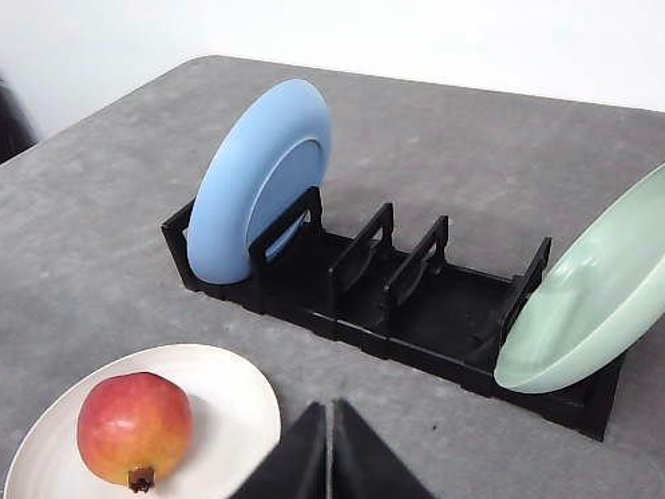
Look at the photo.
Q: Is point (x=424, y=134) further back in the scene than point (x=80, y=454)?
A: yes
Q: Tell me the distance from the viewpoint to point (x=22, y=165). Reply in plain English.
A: Estimated at 884 mm.
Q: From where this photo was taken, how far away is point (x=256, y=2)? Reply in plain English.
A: Estimated at 1004 mm.
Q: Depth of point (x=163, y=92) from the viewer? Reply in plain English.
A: The depth is 1026 mm.
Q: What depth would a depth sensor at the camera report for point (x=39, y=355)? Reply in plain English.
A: Point (x=39, y=355) sits about 565 mm away.
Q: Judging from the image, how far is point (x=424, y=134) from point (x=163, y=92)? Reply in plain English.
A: Around 480 mm.
